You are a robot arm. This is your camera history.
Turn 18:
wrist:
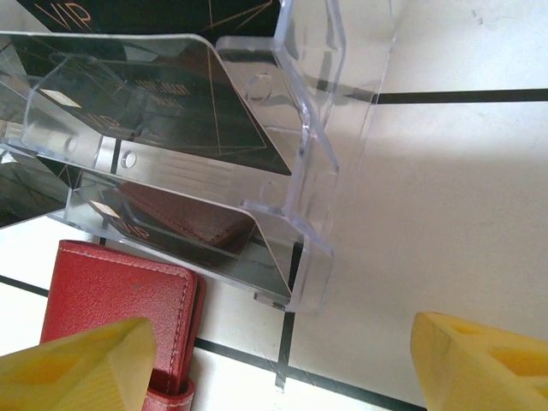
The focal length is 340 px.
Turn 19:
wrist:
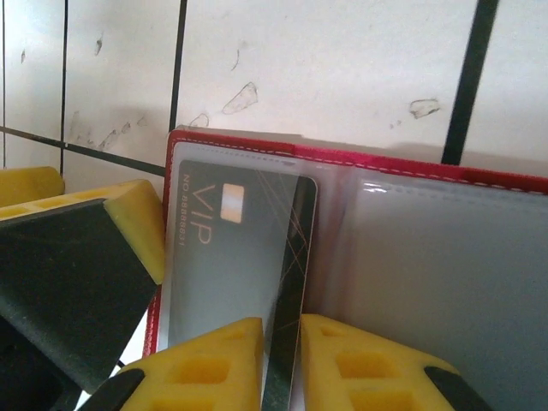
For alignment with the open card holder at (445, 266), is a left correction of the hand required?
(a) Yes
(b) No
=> b
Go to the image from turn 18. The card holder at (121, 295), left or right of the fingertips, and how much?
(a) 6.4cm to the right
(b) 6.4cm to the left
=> b
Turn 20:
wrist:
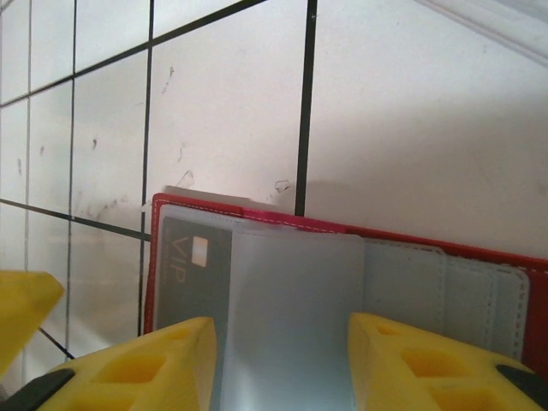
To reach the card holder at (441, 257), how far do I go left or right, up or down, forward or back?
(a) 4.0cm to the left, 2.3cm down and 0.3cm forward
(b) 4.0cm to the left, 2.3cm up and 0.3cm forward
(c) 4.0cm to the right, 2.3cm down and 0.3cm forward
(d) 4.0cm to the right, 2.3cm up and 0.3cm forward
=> d
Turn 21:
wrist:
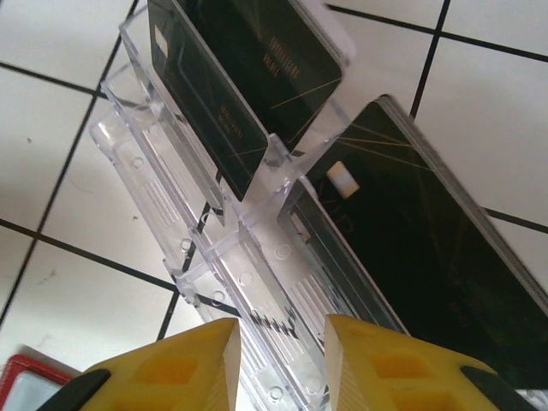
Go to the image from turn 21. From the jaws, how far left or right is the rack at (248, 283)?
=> 1.7cm to the left
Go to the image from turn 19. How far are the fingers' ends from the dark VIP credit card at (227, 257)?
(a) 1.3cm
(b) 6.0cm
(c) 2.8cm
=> c
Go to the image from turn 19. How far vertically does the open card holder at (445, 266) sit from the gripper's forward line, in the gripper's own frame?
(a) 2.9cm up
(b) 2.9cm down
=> a
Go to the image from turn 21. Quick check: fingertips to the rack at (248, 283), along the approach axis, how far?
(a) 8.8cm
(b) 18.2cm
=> a
